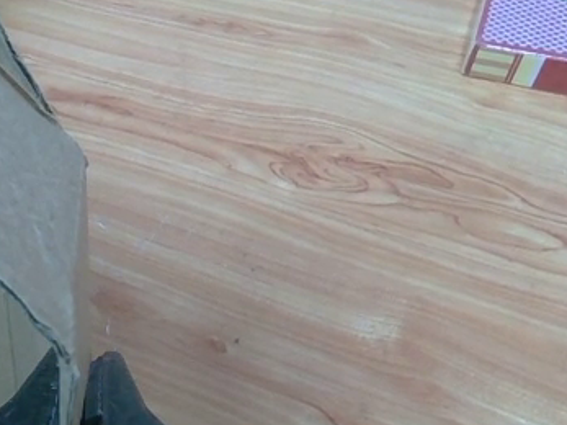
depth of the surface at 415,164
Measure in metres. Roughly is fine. 0.36
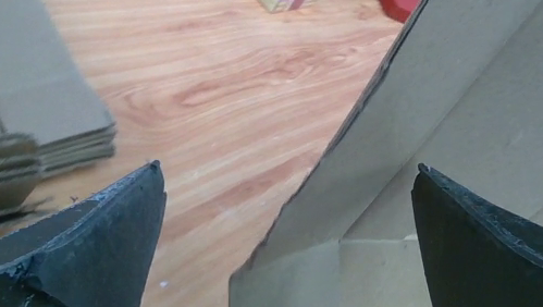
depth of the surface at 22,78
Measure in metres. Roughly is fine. 0.30
